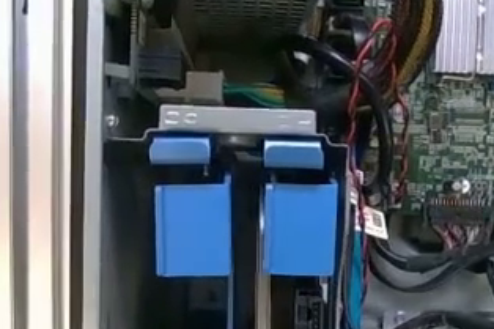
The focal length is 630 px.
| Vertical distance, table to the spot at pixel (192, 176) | 5.8 inches. |
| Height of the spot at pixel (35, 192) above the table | 0.0 inches. |
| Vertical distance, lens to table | 12.9 inches. |
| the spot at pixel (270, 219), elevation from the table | 6.0 inches. |
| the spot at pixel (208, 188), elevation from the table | 6.0 inches. |
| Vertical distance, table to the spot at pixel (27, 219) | 0.0 inches. |
